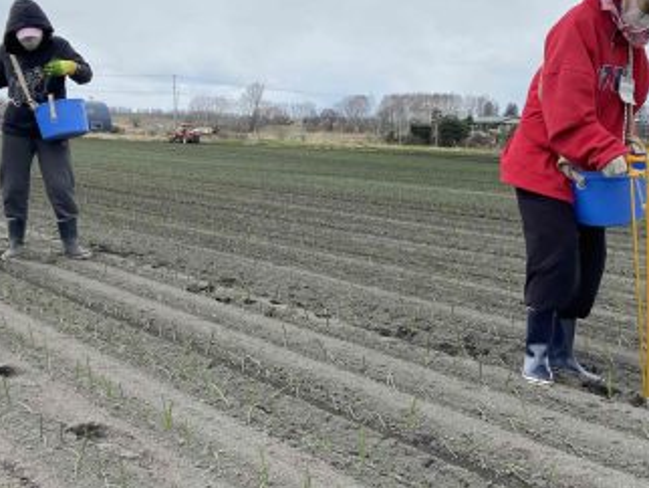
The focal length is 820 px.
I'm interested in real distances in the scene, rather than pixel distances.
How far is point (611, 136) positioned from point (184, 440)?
7.10 ft

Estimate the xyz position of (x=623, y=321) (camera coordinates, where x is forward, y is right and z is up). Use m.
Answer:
(5.33, 1.95, -0.50)

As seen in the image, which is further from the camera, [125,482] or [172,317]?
[172,317]

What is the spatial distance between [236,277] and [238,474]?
360 centimetres

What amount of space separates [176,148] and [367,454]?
37.2 meters

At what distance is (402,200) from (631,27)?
9904 millimetres

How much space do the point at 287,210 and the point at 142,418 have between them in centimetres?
809

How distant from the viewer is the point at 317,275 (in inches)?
261

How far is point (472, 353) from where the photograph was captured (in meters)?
4.41

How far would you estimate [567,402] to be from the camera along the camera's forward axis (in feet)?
11.9

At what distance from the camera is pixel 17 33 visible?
6.36 meters

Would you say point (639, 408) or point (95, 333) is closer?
point (639, 408)

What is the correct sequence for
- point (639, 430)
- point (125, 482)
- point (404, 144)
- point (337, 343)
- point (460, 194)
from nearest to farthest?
1. point (125, 482)
2. point (639, 430)
3. point (337, 343)
4. point (460, 194)
5. point (404, 144)

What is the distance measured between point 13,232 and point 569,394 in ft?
15.7

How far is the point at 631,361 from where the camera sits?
4415 millimetres

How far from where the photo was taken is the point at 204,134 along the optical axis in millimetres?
63590

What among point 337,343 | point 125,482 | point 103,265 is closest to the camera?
point 125,482

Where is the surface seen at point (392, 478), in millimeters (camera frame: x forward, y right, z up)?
(2854, 233, -806)

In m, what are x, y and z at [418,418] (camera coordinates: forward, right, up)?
(3.41, 0.39, -0.72)

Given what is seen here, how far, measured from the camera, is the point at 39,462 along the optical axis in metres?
2.88

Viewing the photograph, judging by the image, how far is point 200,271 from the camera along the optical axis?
21.4 feet

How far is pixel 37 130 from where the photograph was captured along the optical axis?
21.7ft

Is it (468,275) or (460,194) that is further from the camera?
(460,194)
